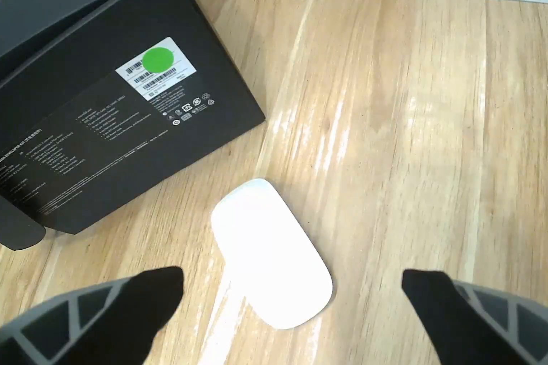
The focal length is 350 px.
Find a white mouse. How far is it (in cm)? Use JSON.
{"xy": [274, 262], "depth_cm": 24.7}
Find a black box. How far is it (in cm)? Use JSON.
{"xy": [69, 77], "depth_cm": 18.1}
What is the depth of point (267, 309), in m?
0.237
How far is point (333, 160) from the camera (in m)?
0.272
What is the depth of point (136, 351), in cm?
8.5
